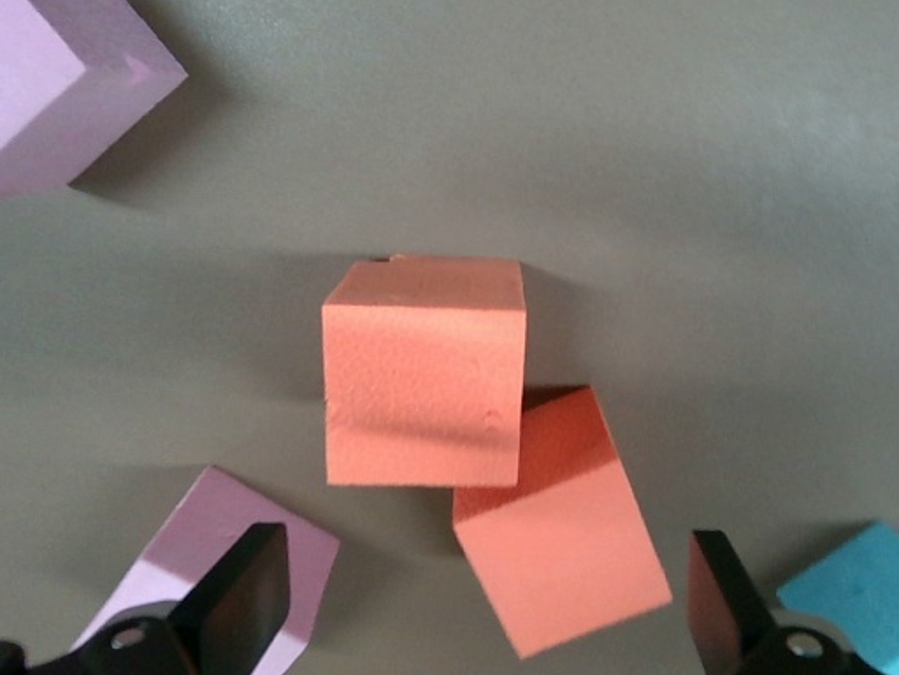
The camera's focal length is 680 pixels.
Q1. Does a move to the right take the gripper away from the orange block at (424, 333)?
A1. yep

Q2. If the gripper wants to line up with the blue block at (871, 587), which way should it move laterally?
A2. right

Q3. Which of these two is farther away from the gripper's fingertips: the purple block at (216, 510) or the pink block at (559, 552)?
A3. purple block

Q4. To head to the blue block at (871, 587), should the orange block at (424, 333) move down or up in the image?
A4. down

